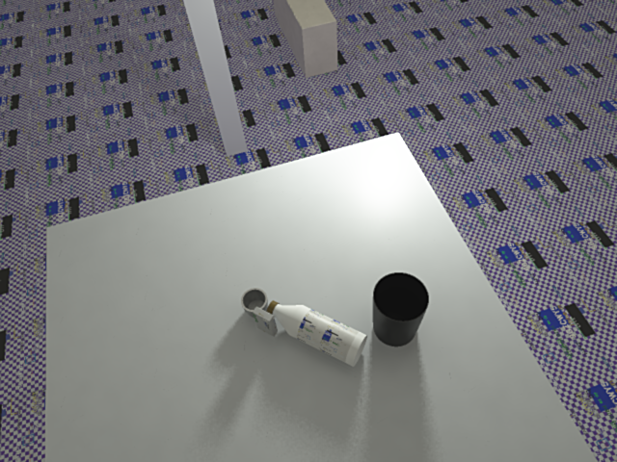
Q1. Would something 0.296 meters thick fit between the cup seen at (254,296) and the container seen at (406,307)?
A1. No.

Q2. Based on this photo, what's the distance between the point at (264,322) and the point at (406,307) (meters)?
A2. 0.280

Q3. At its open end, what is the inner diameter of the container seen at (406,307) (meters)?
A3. 0.095

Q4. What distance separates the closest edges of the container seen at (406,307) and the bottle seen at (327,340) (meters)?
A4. 0.022

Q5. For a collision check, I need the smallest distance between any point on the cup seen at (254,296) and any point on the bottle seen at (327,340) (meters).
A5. 0.006

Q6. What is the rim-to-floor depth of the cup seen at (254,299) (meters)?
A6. 0.036

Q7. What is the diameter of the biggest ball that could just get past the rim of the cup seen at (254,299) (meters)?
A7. 0.045

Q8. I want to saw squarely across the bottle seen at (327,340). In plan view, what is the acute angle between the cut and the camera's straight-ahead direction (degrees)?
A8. 29

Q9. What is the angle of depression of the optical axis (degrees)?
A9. 55

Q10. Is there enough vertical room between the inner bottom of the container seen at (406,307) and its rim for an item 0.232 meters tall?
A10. No.

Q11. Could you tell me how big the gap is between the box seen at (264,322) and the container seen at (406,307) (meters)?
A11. 0.183

